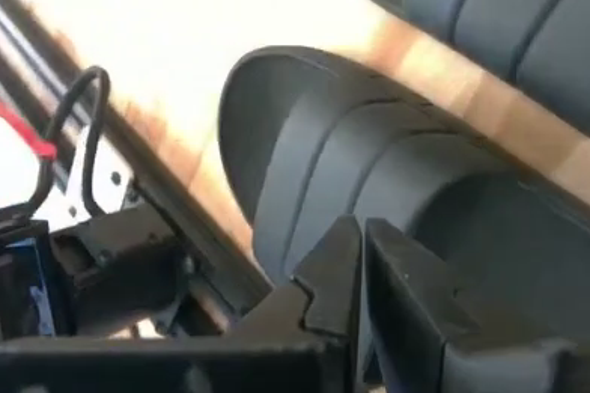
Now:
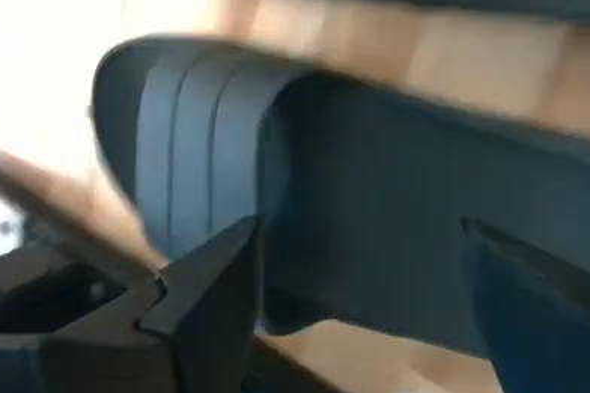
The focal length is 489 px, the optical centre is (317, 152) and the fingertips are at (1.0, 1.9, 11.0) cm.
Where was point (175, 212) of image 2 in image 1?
[295, 243]
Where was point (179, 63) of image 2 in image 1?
[333, 102]
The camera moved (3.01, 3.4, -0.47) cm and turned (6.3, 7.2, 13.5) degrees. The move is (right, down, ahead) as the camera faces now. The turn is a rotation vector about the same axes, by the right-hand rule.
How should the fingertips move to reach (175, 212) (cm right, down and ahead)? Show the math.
Match in image 1: (295, 243)
Lens distortion: small
With the camera's turn undone = (295, 243) rotated by (-6.3, -7.2, -13.5) degrees = (261, 311)
Shift in y = 311 - 212 = 99 px
Pixels from centre = 311 - 152 = 159 px
Depth = (focal length × move down - pixels from centre × move ahead) / shift = (489 × 3.4 - 159 × (-0.47)) / 99 = (1662.6 - (-74.73)) / 99 = 1737.33 / 99 = 17.5 cm
Right of the camera = (x - centre x) × depth / focal length = (175 - 317) × 17.5 / 489 = -5.1 cm
Down from the camera = (y - centre y) × depth / focal length = (212 - 152) × 17.5 / 489 = 2.1 cm
Offset = (right, down, depth) - fingertips = (-5.1, 2.1, 17.5) - (1.0, 1.9, 11.0) = (-6.1, 0.2, 6.5) cm
Between the fingers? no
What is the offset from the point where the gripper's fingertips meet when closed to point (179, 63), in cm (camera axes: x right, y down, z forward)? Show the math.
Match in image 1: (333, 102)
Lens distortion: small
With the camera's turn undone = (333, 102) rotated by (-6.3, -7.2, -13.5) degrees = (266, 160)
Shift in y = 160 - 63 = 97 px
Pixels from centre = 160 - 152 = 8 px
Depth = (focal length × move down - pixels from centre × move ahead) / shift = (489 × 3.4 - 8 × (-0.47)) / 97 = (1662.6 - (-3.76)) / 97 = 1666.36 / 97 = 17.2 cm
Right of the camera = (x - centre x) × depth / focal length = (179 - 317) × 17.2 / 489 = -4.9 cm
Down from the camera = (y - centre y) × depth / focal length = (63 - 152) × 17.2 / 489 = -3.1 cm
Offset = (right, down, depth) - fingertips = (-4.9, -3.1, 17.2) - (1.0, 1.9, 11.0) = (-5.9, -5.0, 6.2) cm
Between the fingers? no
